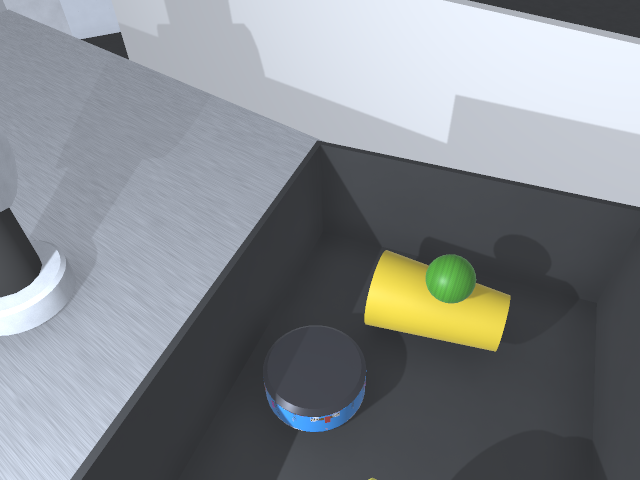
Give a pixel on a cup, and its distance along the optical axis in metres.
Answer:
(429, 315), 0.427 metres

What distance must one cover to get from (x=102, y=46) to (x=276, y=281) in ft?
10.78

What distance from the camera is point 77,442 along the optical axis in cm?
41.2

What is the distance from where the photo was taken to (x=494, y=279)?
1.706 feet

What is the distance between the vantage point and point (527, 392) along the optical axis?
0.43m

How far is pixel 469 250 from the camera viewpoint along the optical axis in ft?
1.68

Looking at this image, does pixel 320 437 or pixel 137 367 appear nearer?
pixel 320 437

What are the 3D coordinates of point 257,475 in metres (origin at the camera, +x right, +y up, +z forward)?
(-0.048, -0.180, 0.387)

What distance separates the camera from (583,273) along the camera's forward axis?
47.8 centimetres

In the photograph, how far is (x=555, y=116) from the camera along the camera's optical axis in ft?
2.46

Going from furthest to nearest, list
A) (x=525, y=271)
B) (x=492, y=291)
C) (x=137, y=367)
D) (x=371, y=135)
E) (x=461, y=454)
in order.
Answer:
1. (x=371, y=135)
2. (x=525, y=271)
3. (x=137, y=367)
4. (x=492, y=291)
5. (x=461, y=454)

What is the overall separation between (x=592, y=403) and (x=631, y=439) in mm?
100

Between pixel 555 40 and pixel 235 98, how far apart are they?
74.1cm

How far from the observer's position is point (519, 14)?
70.9cm

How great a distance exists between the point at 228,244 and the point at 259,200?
81 mm

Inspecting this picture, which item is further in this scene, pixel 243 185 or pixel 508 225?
pixel 243 185

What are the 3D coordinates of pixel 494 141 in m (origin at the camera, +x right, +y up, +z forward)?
(0.288, 0.163, 0.837)

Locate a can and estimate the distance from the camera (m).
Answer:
(314, 378), 0.405 m

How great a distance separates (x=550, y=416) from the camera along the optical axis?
0.41 metres
